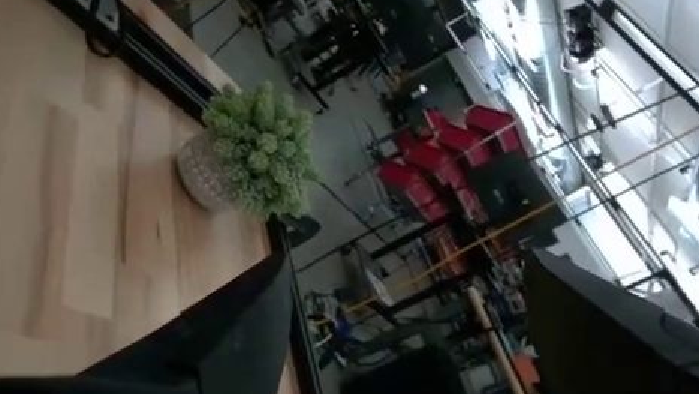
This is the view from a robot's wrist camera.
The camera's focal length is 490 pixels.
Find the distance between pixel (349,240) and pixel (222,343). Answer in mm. 3596
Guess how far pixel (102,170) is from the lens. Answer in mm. 416
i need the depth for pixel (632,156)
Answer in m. 4.281
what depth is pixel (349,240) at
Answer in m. 3.648
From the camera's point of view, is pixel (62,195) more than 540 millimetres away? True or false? false
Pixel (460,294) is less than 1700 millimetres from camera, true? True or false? false
